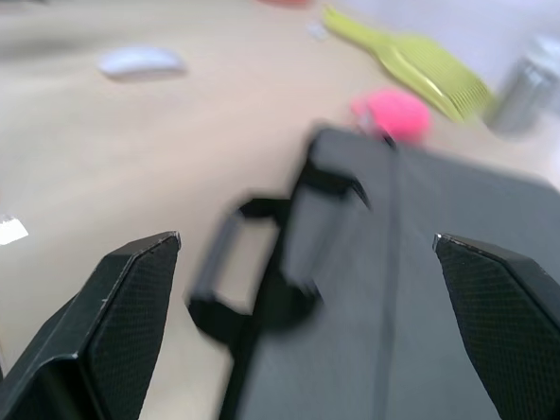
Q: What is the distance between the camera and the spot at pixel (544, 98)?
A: around 55.7 centimeters
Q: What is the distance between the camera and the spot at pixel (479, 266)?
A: around 8.3 centimeters
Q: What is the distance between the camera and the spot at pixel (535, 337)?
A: around 6.5 centimeters
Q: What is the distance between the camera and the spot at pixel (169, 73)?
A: around 50.4 centimeters
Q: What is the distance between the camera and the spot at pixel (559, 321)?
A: around 6.1 centimeters
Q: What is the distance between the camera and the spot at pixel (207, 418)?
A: around 21.1 centimeters
